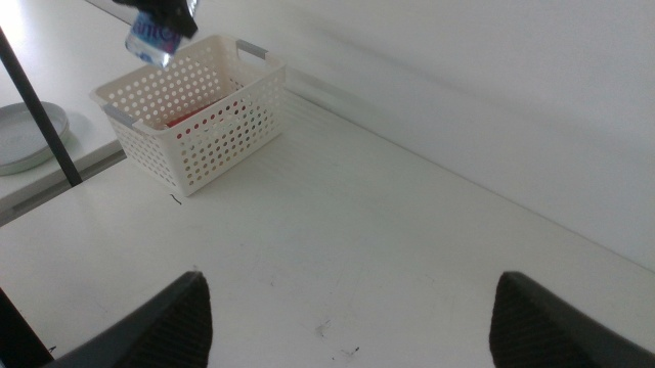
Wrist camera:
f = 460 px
distance pixel (2, 241) to the perforated white dustbin at (194, 117) (cm):
34.6
pixel (148, 270) depth from viewpoint (cm):
65.0
more distant of pixel (317, 191) / the perforated white dustbin at (194, 117):
pixel (317, 191)
3D dist pixel (148, 270) to pixel (317, 191) (cm):
28.5
